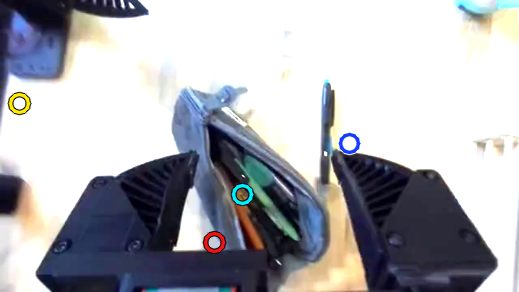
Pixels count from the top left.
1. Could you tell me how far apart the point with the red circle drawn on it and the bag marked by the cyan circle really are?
approx. 75 millimetres
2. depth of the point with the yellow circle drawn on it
approx. 389 millimetres
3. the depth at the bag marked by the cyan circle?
approx. 338 millimetres
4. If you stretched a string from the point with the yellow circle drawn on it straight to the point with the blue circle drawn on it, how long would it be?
approx. 432 millimetres
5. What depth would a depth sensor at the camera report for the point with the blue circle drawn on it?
approx. 373 millimetres
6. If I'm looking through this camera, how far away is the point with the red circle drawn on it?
approx. 361 millimetres
